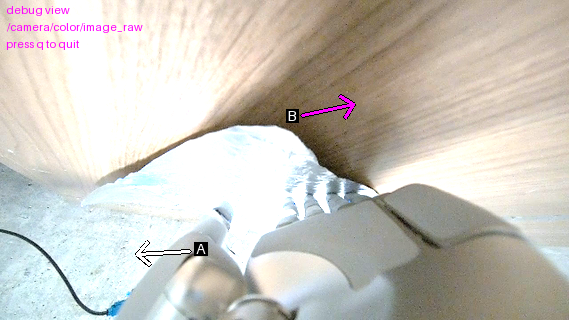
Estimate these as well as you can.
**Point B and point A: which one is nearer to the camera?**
Between point B and point A, the lens is nearest to point B.

